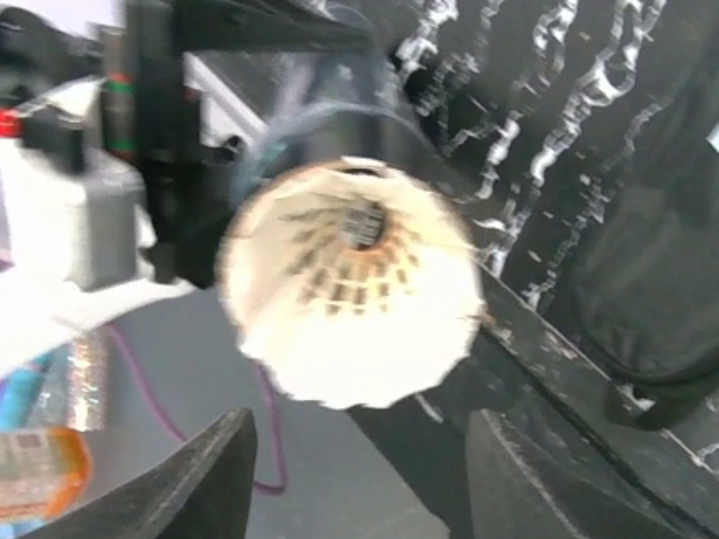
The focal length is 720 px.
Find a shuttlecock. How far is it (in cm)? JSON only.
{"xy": [349, 271], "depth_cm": 20.0}
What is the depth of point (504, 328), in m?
0.468
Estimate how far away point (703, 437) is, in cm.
37.5
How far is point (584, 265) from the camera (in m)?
0.407
